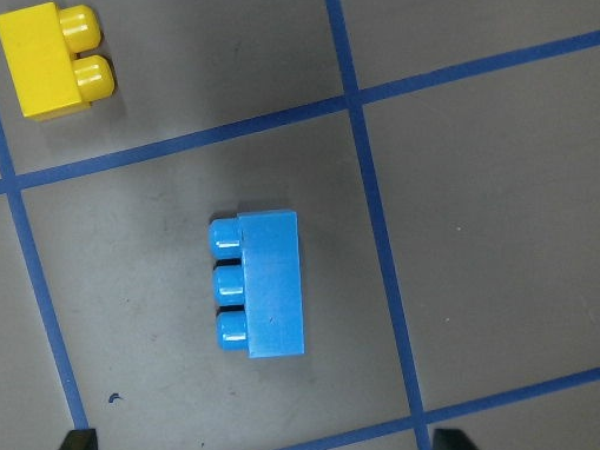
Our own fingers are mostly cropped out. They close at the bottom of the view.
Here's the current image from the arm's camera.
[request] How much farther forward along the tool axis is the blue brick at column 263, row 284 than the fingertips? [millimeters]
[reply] 198 millimeters
